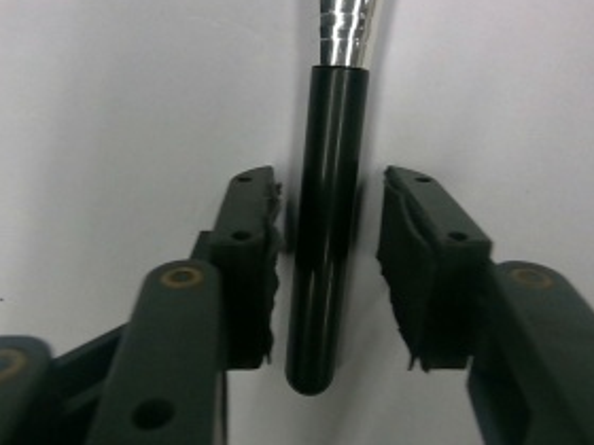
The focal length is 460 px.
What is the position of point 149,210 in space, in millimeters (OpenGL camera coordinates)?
(-37, 3, -114)

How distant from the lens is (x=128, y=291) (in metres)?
0.12

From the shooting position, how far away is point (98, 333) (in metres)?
0.12

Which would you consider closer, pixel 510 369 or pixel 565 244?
pixel 510 369

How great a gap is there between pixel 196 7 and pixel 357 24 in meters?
0.04

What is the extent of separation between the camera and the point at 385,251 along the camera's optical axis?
0.317ft

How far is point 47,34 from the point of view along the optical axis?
0.10 m

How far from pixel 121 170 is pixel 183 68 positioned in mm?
29

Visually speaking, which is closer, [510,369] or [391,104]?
[510,369]

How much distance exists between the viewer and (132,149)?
0.11 m

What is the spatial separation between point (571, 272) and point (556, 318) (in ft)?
0.21

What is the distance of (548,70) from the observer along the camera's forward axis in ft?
0.34

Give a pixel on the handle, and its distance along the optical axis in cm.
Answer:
(325, 234), 9.6 cm

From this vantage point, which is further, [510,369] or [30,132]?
[30,132]

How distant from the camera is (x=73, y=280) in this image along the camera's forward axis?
4.73 inches

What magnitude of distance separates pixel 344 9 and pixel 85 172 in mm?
72

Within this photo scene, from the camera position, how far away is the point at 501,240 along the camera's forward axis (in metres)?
0.11

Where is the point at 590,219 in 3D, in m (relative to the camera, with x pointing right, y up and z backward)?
(0.071, 0.001, -0.111)
